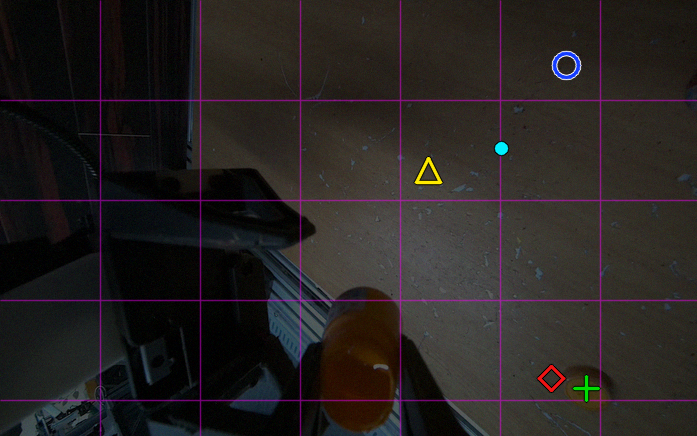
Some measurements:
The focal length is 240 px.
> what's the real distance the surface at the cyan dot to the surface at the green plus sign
220mm
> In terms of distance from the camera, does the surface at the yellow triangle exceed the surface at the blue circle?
Yes
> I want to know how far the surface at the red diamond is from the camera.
245mm
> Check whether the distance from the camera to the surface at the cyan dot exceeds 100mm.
Yes
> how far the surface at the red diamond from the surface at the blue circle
272mm
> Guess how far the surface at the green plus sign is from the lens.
223mm
